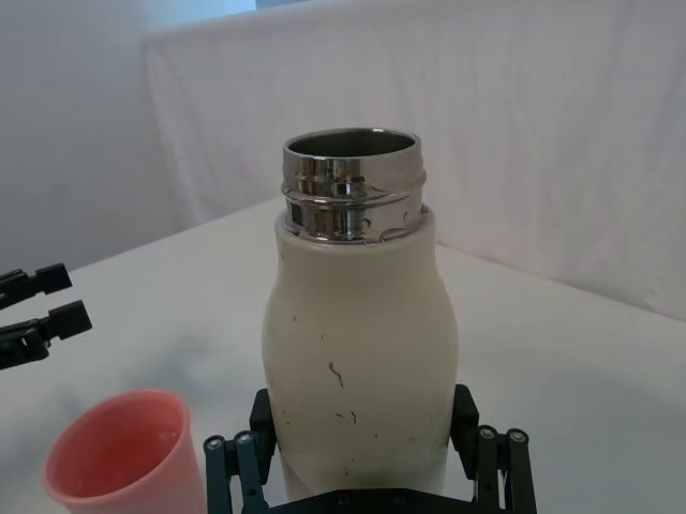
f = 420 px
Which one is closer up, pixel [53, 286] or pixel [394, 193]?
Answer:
pixel [394, 193]
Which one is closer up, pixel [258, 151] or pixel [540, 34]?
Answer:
pixel [540, 34]
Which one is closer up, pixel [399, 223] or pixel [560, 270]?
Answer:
pixel [399, 223]
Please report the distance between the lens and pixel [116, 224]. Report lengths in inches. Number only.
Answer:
36
